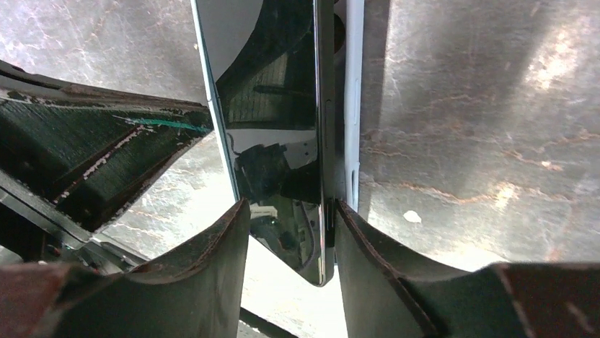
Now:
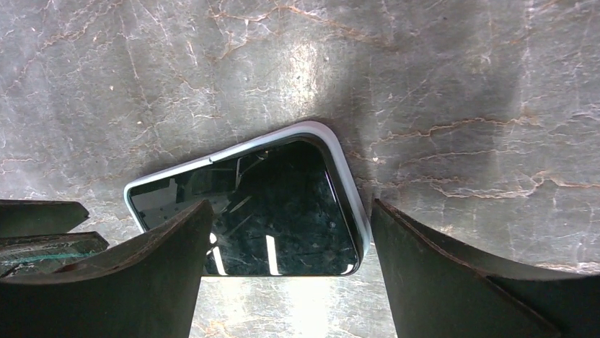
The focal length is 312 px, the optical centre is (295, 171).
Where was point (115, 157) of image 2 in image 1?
hidden
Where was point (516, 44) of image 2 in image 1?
out of view
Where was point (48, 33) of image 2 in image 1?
out of view
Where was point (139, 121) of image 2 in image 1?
hidden
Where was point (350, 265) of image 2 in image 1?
hidden
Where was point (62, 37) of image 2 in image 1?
out of view
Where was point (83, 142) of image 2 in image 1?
hidden
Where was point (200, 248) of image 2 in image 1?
on the gripper
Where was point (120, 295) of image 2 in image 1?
on the gripper
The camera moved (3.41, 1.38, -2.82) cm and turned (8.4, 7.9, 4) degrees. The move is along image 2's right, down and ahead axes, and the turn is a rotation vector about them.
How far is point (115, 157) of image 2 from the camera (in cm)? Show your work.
Same point in image 1: hidden, so can't triangulate
Depth by eye: about 20.9 cm
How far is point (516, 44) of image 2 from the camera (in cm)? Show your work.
Same point in image 1: out of view, so can't triangulate
Depth by eye: about 11.0 cm
